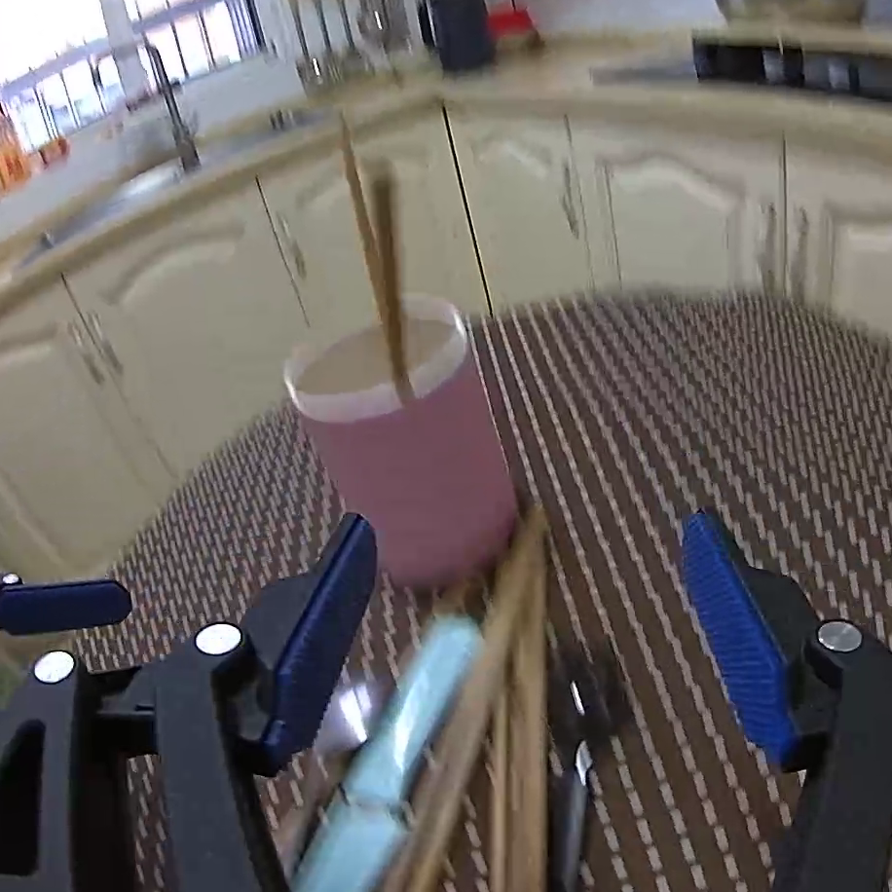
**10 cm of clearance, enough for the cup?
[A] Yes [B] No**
A

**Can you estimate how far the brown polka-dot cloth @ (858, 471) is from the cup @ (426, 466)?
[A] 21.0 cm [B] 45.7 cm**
A

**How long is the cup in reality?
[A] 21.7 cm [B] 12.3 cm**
B

